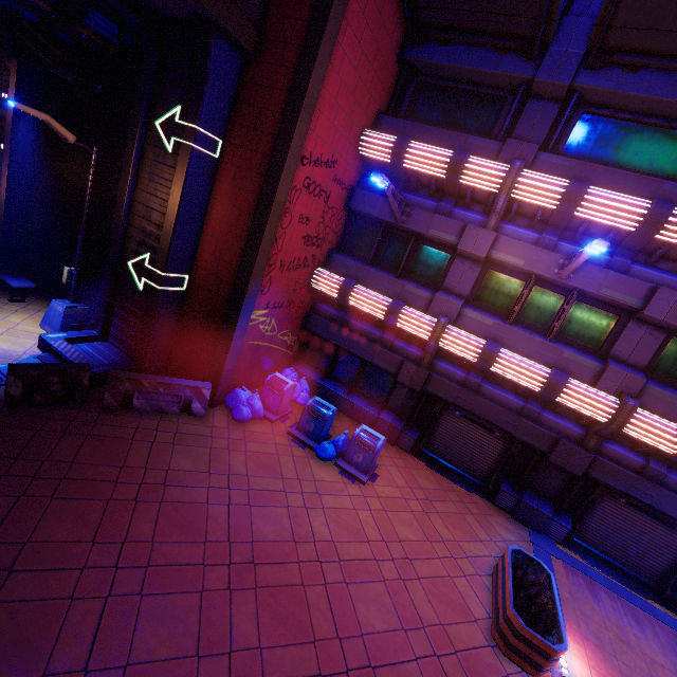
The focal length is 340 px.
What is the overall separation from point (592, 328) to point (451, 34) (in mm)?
9459

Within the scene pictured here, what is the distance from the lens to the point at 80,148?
11.6 m

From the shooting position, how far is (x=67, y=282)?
419 inches

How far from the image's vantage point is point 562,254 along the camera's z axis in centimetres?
965

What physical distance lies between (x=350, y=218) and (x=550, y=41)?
7096 mm

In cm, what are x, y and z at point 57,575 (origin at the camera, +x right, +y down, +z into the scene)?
(-415, 351, 500)

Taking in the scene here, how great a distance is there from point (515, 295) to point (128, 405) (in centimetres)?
1161

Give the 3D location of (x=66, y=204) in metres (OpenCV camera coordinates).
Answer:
(-9.88, -4.85, 12.28)

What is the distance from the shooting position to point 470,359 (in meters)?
10.4

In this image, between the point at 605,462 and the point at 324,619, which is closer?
the point at 324,619

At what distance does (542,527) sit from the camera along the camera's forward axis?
1020 centimetres

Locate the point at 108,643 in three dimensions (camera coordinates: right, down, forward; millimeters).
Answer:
(-3069, 4071, 4516)

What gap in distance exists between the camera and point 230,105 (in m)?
8.88

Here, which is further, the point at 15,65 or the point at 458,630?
the point at 15,65

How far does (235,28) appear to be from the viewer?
7727mm

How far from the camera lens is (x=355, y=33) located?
8609 millimetres

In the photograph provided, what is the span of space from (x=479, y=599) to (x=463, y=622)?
869mm

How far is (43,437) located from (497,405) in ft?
38.2

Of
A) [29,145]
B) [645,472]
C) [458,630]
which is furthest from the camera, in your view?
[29,145]

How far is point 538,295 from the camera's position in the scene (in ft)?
34.0

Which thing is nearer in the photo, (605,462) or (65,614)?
(65,614)

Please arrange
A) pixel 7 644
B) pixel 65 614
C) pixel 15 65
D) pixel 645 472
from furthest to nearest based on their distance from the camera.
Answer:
pixel 15 65
pixel 645 472
pixel 65 614
pixel 7 644

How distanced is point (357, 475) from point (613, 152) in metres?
11.4
